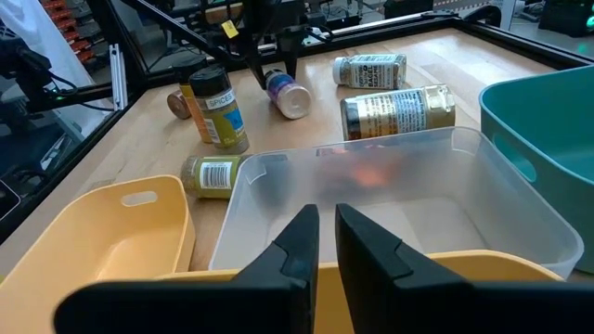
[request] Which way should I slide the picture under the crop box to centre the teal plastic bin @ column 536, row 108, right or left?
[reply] left
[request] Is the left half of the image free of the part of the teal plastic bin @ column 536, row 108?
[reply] yes
